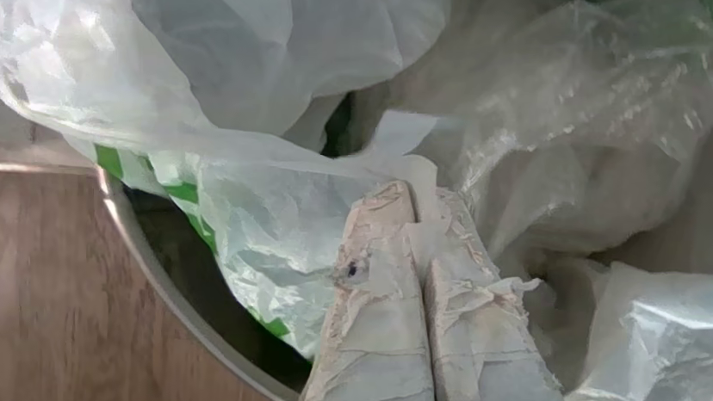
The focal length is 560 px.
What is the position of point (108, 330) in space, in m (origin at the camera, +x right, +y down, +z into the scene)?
(-0.215, 0.113, 0.473)

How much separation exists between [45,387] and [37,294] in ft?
0.269

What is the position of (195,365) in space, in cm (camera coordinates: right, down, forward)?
(-13.7, 14.1, 46.6)

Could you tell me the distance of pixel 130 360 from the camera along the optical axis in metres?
0.471

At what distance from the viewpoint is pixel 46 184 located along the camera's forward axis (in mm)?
482

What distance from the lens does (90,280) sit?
476 millimetres

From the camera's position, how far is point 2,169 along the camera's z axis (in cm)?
48.7

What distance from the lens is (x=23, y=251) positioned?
0.481 meters

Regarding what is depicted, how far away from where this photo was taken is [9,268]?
482 mm

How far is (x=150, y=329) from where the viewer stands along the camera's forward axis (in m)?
0.470

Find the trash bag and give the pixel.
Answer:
(293,205)

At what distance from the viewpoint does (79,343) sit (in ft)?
1.559
